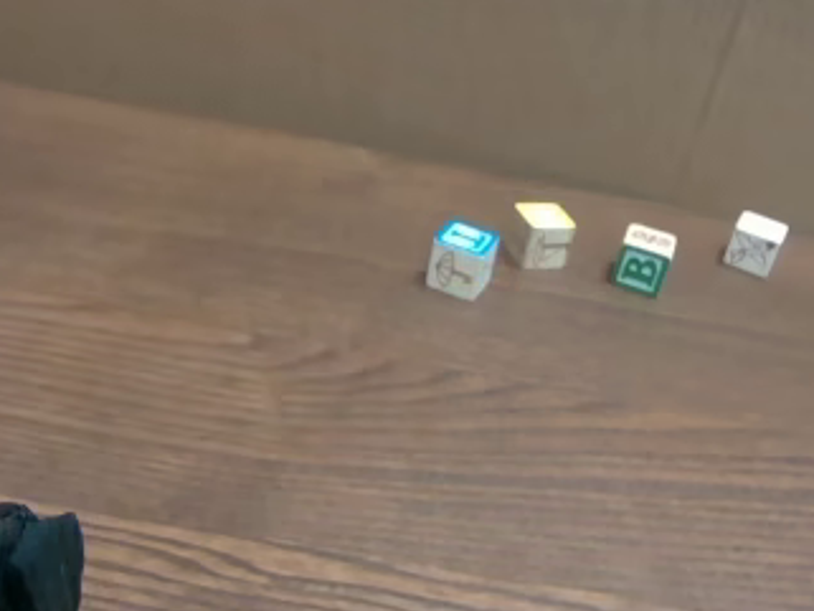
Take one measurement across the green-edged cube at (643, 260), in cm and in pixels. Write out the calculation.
Actual span ~ 3.7 cm
Edge pixels: (634, 290), (653, 233)
Span in the image = sqrt((653 - 634)**2 + (290 - 233)**2) = 60 px
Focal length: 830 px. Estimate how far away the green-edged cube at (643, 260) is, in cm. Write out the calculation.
Depth = focal length * actual span / span in the image = 830 * 3.7 / 60 = 51.2 cm
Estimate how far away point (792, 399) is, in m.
0.435
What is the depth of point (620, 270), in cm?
50.3
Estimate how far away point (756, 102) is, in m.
0.595
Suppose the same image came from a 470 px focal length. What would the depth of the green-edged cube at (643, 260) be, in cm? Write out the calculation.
Depth = focal length * actual span / span in the image = 470 * 3.7 / 60 = 29.0 cm
